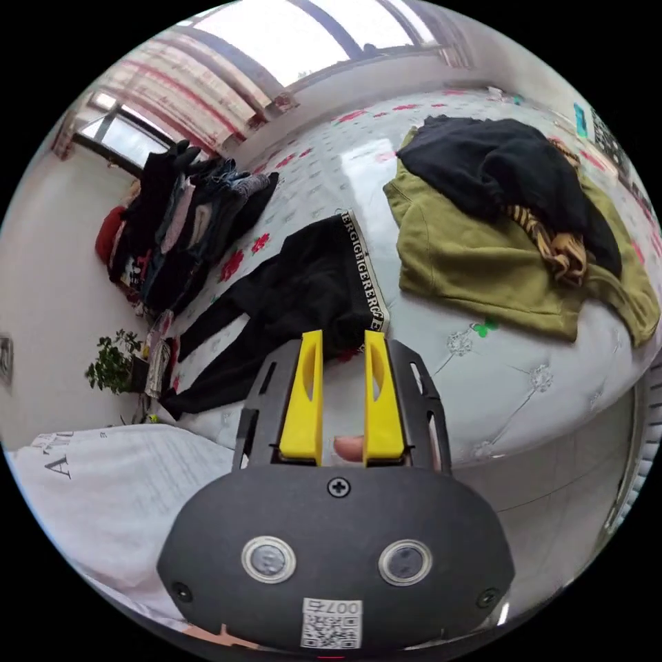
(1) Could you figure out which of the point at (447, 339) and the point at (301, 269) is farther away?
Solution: point at (301, 269)
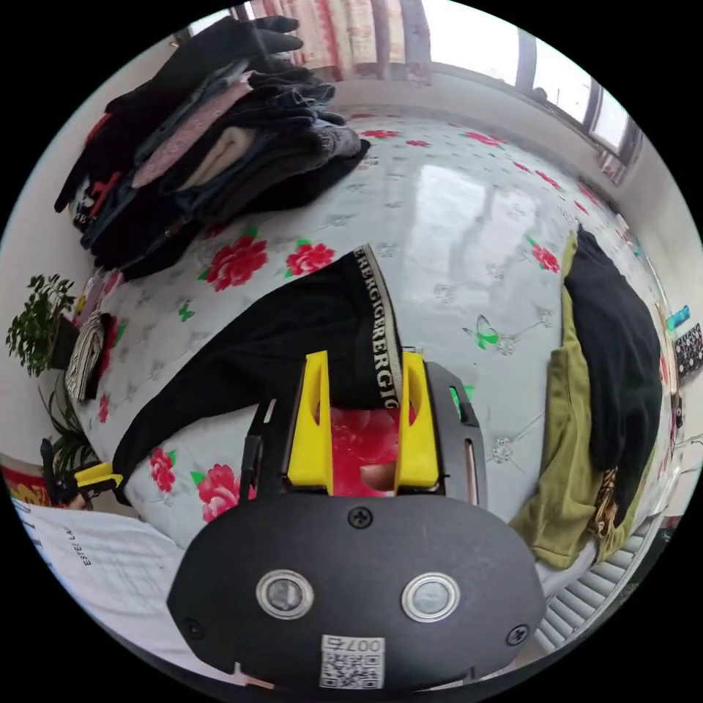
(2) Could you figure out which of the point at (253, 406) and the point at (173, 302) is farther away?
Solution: point at (173, 302)
